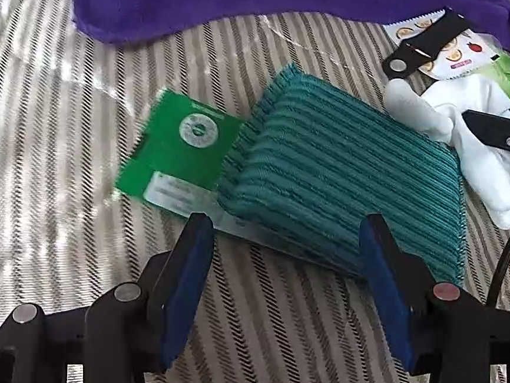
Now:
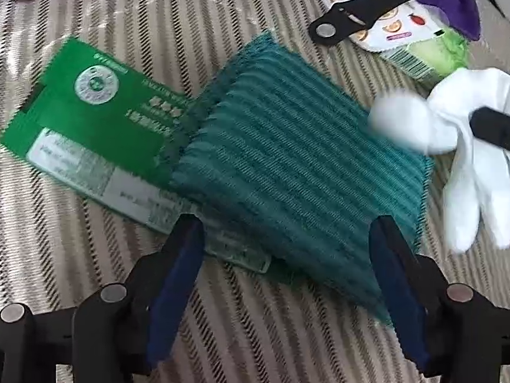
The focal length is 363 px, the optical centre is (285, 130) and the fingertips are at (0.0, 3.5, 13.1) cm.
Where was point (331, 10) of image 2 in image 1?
[400, 47]
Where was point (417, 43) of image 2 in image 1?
[477, 69]
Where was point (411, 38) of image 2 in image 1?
[472, 64]
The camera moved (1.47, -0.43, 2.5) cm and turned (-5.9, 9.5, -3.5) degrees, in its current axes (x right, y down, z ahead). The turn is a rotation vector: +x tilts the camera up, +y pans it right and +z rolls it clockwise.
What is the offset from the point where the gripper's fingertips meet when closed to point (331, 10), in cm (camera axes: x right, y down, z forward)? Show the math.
Match in image 1: (400, 47)
Lens distortion: too large to triangulate
Estimated depth ≈ 20.9 cm
Right of the camera ≈ 2.8 cm
Down from the camera ≈ -7.2 cm
Offset = (right, down, depth) − fingertips = (2.8, -7.2, 20.9) − (0.0, 3.5, 13.1) = (2.8, -10.7, 7.8) cm
Would closing now pinch that exact spot? no
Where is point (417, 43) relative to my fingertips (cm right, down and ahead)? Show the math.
Match in image 1: (477, 69)
Lens distortion: too large to triangulate
Estimated depth ≈ 21.4 cm
Right of the camera ≈ 8.4 cm
Down from the camera ≈ -5.5 cm
Offset = (right, down, depth) − fingertips = (8.4, -5.5, 21.4) − (0.0, 3.5, 13.1) = (8.4, -9.0, 8.3) cm
Would closing now pinch that exact spot? no
